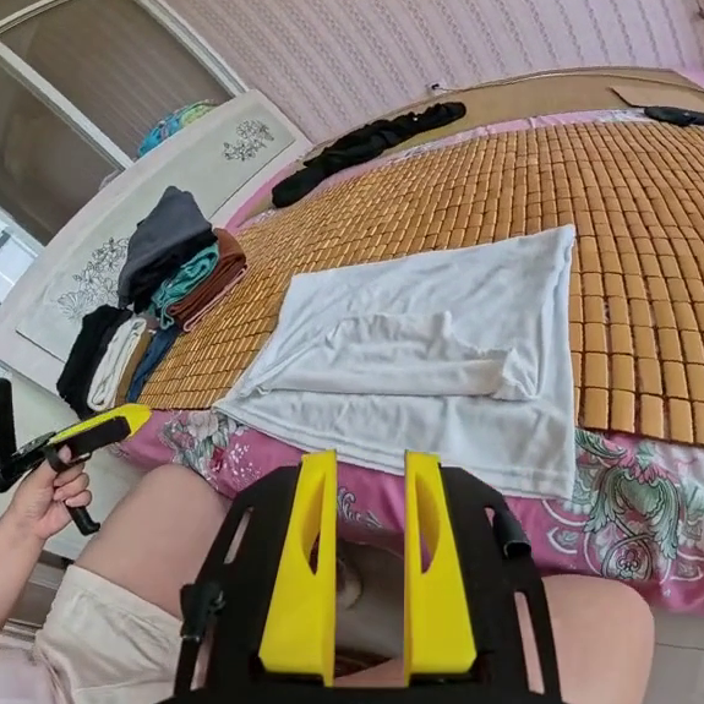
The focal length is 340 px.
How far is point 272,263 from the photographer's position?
0.765 m

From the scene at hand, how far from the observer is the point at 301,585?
61 mm

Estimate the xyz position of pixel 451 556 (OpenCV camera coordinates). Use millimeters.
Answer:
(23, 46, 67)

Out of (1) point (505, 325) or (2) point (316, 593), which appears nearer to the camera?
(2) point (316, 593)

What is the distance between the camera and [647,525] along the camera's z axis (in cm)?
15.1

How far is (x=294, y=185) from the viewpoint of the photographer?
43.79 inches

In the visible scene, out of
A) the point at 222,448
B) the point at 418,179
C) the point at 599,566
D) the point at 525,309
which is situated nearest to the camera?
the point at 599,566

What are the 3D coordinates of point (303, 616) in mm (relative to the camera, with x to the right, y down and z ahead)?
(-10, 51, 54)

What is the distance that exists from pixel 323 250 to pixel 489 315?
1.362 feet

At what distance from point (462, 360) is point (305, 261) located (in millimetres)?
448

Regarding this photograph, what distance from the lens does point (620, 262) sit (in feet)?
0.958

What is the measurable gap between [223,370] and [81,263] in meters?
0.856

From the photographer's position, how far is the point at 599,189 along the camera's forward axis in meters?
0.394

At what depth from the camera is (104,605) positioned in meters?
0.225

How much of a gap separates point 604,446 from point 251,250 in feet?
3.177

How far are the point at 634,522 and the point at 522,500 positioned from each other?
0.271 feet

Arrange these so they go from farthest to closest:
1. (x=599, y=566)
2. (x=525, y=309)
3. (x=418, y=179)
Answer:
(x=418, y=179) > (x=525, y=309) > (x=599, y=566)

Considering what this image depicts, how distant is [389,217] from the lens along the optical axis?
618 millimetres

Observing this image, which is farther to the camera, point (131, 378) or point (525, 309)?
point (131, 378)

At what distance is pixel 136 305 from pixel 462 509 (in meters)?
0.886

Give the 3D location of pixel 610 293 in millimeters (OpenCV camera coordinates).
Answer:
(238, -71, 273)

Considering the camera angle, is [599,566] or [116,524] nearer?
[599,566]

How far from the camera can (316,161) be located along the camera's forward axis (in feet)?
3.628
